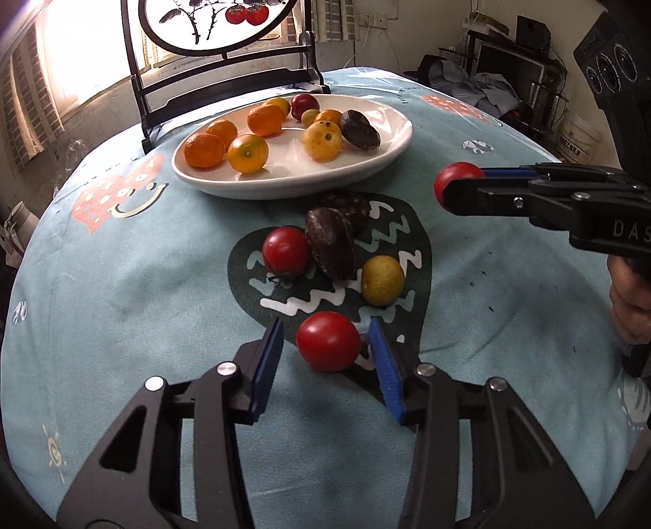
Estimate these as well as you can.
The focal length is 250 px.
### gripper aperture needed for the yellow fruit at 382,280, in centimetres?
approx. 2.4 centimetres

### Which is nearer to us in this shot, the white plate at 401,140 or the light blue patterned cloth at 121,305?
the light blue patterned cloth

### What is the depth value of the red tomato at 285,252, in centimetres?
approx. 13.9 centimetres

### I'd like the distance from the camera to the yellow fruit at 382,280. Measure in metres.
approx. 0.129 metres

